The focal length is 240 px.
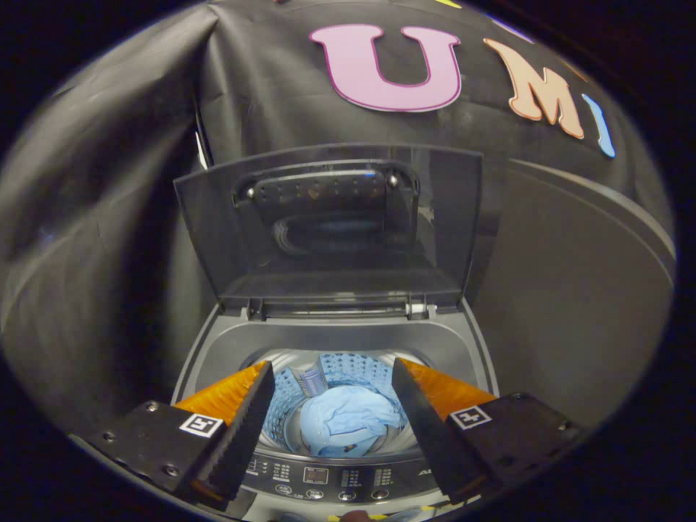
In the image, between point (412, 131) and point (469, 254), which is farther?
point (412, 131)

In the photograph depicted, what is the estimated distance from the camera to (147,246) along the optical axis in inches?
11.31

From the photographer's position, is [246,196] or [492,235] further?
[492,235]

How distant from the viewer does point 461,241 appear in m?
0.253

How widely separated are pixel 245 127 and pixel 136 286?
0.391 m

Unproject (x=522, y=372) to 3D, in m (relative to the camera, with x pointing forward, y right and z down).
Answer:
(0.380, 0.414, 0.288)

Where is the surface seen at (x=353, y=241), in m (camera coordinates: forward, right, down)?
(0.260, 0.006, -0.025)

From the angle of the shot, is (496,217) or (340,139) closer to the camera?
(340,139)

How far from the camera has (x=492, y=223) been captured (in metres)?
0.506

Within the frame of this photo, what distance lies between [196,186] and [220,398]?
0.248 metres

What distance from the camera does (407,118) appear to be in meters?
0.384

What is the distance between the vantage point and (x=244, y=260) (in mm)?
280

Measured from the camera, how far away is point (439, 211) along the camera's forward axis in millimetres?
236

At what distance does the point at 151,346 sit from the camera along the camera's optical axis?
0.284 m

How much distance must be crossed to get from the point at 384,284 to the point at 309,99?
1.423 feet

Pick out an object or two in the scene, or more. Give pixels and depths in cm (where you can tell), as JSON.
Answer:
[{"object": "lid", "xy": [329, 225], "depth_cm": 24.8}, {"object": "washing machine", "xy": [227, 341], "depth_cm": 28.5}, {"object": "drum", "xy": [341, 370]}, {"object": "control panel", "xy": [329, 478]}, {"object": "grey panel", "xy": [576, 290]}, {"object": "light blue clothes", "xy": [347, 424]}]

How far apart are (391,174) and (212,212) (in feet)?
0.668

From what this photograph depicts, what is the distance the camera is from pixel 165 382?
0.296 metres
